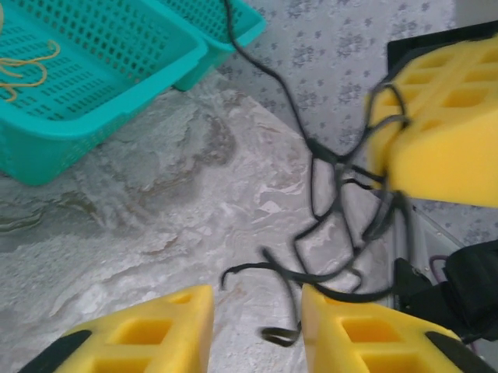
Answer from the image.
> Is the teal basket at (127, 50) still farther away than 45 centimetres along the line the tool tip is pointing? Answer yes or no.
No.
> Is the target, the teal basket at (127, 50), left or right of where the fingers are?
Left.
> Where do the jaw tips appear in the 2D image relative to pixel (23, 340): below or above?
Above.
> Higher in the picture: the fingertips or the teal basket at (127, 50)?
The teal basket at (127, 50).
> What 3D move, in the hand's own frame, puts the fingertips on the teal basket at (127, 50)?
16.1 centimetres left; 6.3 centimetres up; 34.1 centimetres forward.
